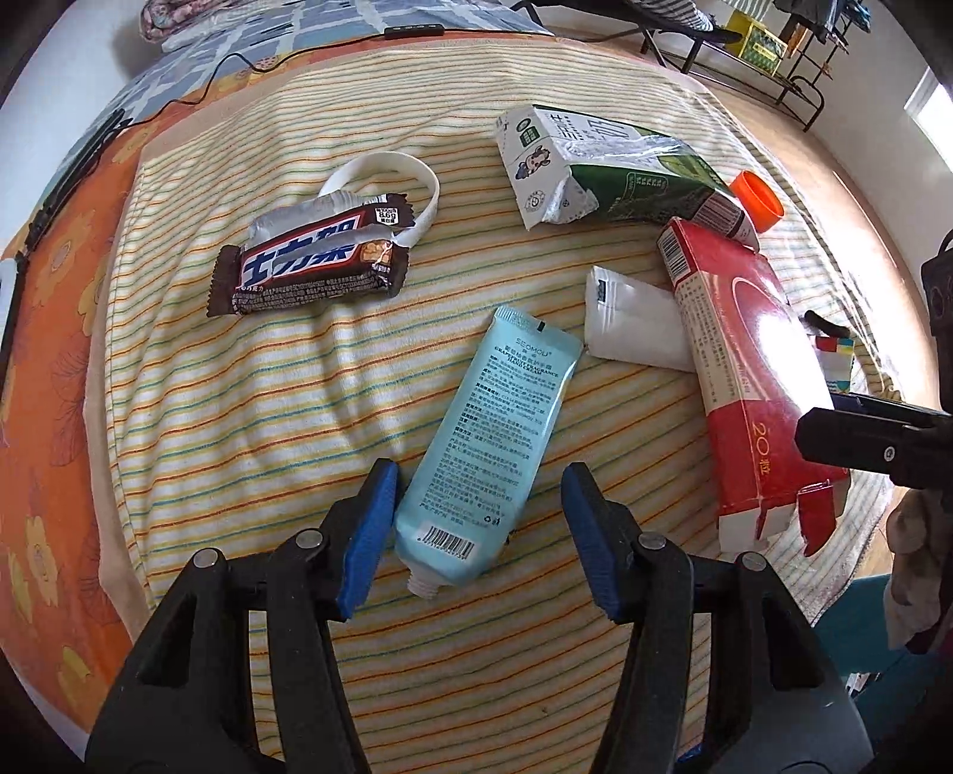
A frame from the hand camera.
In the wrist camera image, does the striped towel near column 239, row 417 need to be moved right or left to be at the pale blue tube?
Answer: right
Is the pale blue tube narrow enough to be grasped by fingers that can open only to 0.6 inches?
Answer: No
